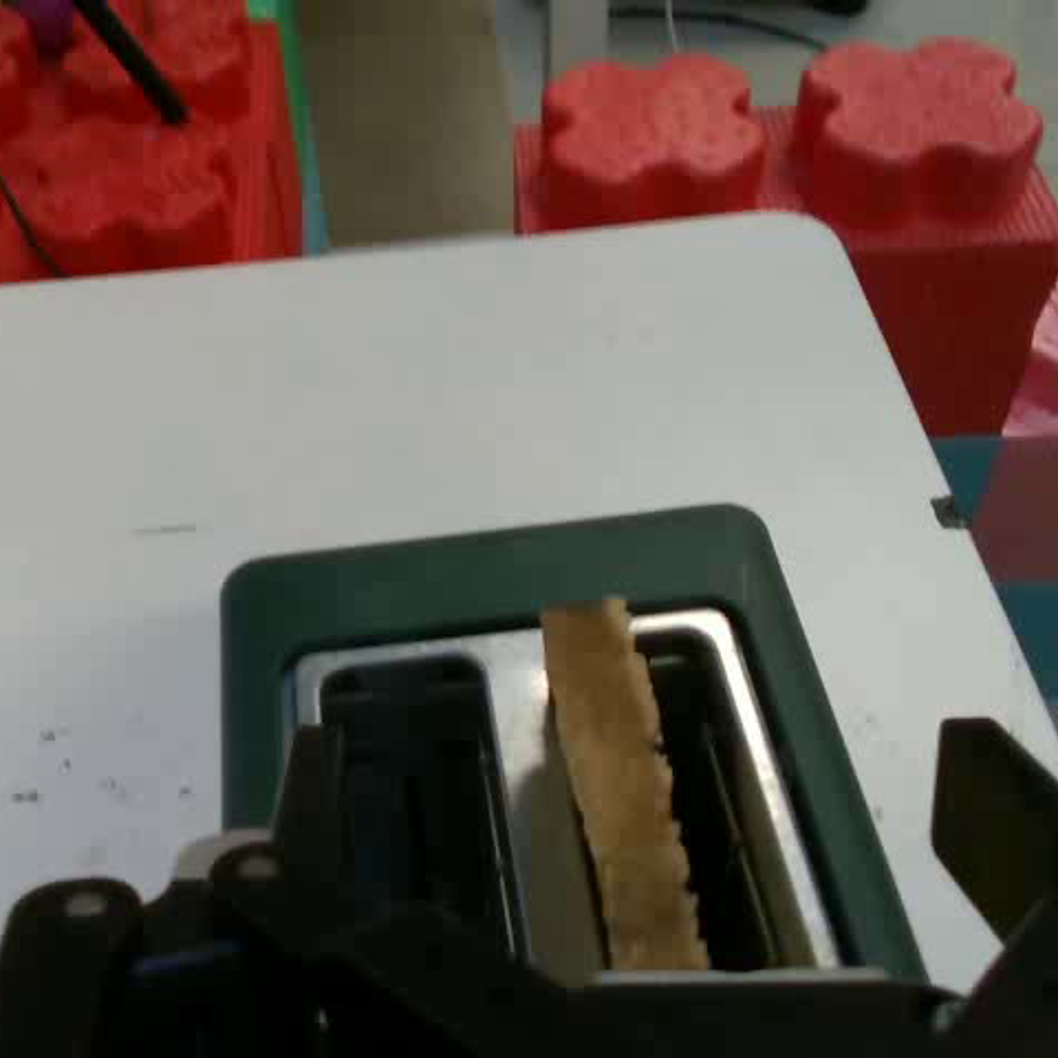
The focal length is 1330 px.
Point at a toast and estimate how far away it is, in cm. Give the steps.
Position in the image: (629, 796)
Endpoints: (573, 800), (672, 779)
Size in pixels = √((672 - 573)² + (800 - 779)²) = 101 px
True size ≈ 1.6 cm
Distance = focal length · true size / size in pixels = 1330 · 1.6 / 101 = 21.1 cm
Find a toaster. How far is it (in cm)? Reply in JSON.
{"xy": [347, 600], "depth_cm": 30.2}
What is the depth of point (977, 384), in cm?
84.5
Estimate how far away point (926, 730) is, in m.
0.456
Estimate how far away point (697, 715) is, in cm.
29.2
